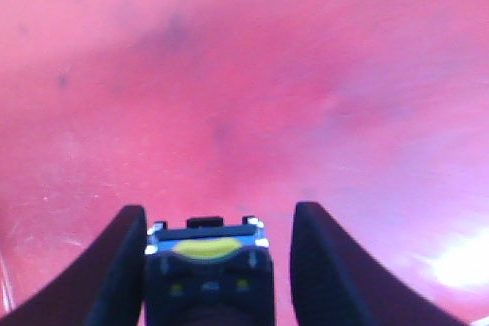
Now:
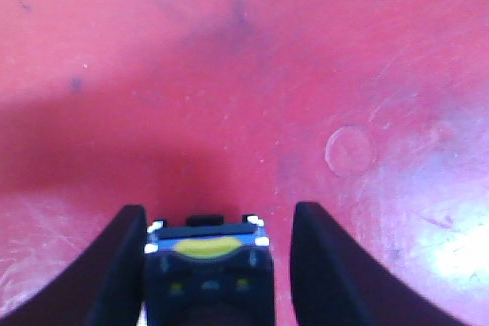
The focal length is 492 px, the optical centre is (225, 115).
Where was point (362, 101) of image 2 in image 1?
[271, 81]
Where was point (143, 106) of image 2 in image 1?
[111, 93]
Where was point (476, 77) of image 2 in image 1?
[352, 60]
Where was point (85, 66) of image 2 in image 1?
[67, 67]
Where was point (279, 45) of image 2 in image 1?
[207, 45]
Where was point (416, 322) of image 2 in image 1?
on the gripper
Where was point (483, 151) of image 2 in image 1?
[361, 112]
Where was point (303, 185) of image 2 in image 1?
[232, 144]
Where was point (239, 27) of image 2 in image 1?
[177, 33]
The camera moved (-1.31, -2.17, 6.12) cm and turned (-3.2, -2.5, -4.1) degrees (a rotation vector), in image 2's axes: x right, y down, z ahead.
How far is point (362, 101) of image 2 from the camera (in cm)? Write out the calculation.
Match in image 1: (271, 81)
Lens distortion: small
With the camera's turn undone = (271, 81) rotated by (3.2, 2.5, 4.1) degrees = (296, 57)
Disparity in x = 296 − 362 = -66 px
Pixels from centre = 296 − 225 = 71 px
Depth = (focal length × move right − pixels from centre × move ahead) / disparity = (492 × (-1.31) − 71 × 6.12) / (-66) = (-644.52 − 434.52) / (-66) = -1079.04 / (-66) = 16.3 cm
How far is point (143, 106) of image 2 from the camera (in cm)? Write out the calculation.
Match in image 1: (111, 93)
Lens distortion: small
With the camera's turn undone = (111, 93) rotated by (3.2, 2.5, 4.1) degrees = (136, 58)
Disparity in y = 58 − 106 = -48 px
Pixels from centre = 58 − 115 = -57 px
Depth = (focal length × move down − pixels from centre × move ahead) / disparity = (492 × (-2.17) − (-57) × 6.12) / (-48) = (-1067.64 − (-348.84)) / (-48) = -718.8 / (-48) = 15.0 cm
